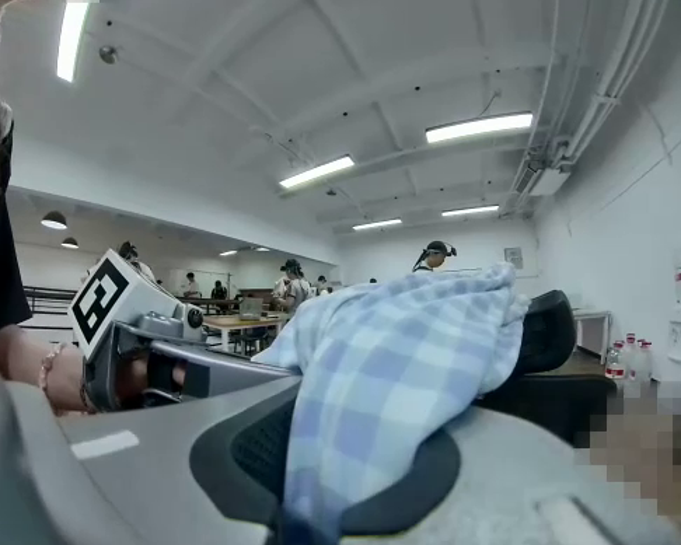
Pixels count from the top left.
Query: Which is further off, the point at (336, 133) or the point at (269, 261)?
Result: point at (269, 261)
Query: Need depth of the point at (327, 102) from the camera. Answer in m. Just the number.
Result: 2.36
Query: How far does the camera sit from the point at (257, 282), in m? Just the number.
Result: 5.17
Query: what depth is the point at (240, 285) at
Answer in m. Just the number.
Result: 5.30
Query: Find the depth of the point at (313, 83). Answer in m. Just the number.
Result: 2.06
